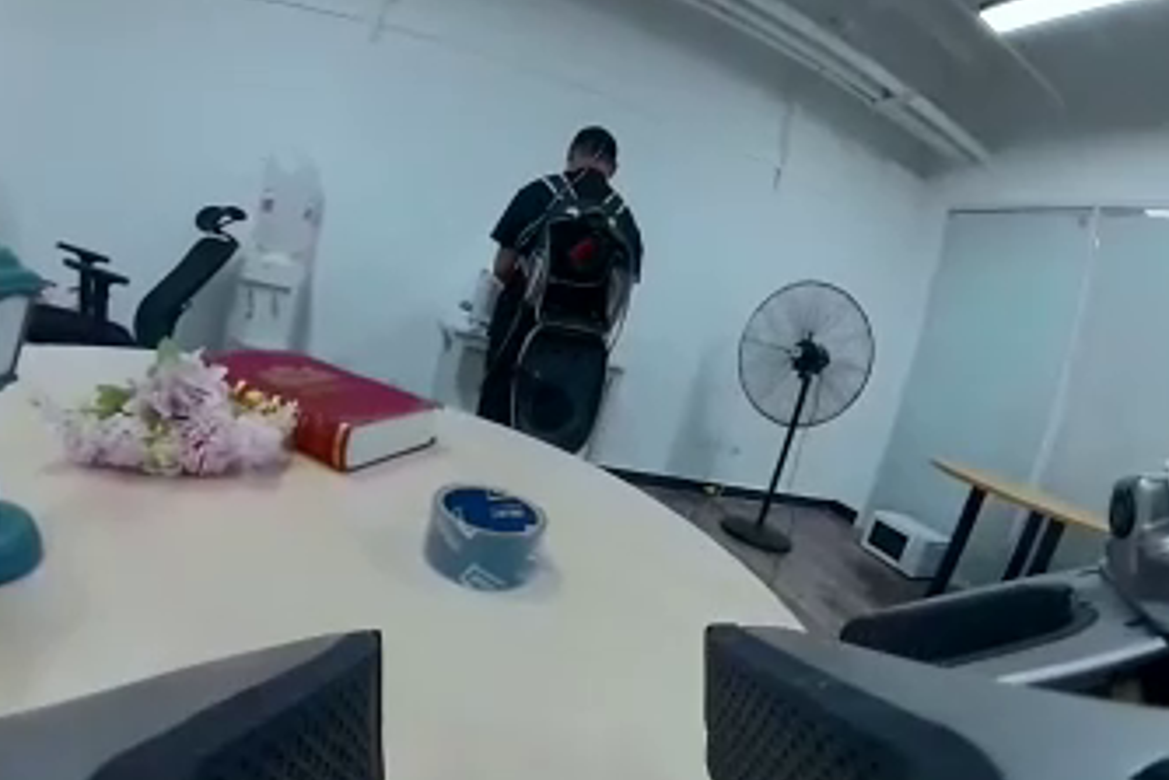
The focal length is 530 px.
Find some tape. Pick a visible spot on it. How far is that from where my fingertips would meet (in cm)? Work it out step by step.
Where the fingertips would meet: at (583, 626), depth ≈ 11.0 cm
Tape: at (484, 536), depth ≈ 37.4 cm
Forward = object depth − fingertip depth = 37.4 − 11.0 = 26.4 cm
Right of the fingertips ≈ -5.3 cm
Down from the fingertips ≈ 5.8 cm
Total distance = √(forward² + right² + down²) = √(26.4² + (-5.3)² + 5.8²) = 27.5 cm
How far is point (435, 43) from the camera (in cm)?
254.5
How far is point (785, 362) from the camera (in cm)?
286.8
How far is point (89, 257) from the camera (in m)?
1.91
